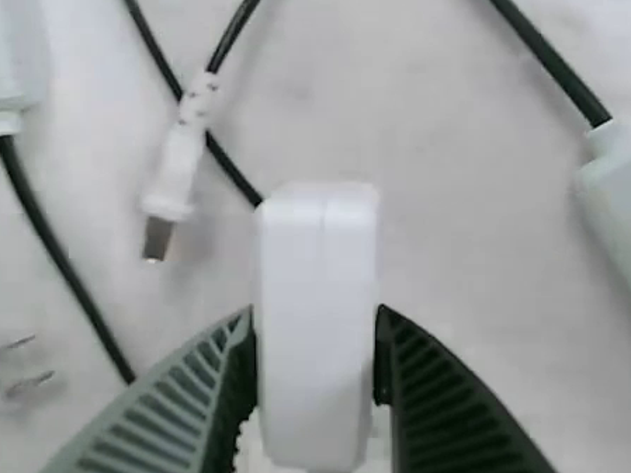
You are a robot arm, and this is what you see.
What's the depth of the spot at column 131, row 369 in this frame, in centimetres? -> about 19.9 centimeters
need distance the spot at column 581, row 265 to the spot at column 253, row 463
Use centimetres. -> about 11.3 centimeters
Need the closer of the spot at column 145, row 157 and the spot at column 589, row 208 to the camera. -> the spot at column 589, row 208
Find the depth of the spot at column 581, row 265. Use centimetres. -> about 17.3 centimeters
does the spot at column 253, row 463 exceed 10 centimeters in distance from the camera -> yes
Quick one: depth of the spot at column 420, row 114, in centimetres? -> about 17.4 centimeters
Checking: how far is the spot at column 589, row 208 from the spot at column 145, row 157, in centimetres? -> about 12.4 centimeters
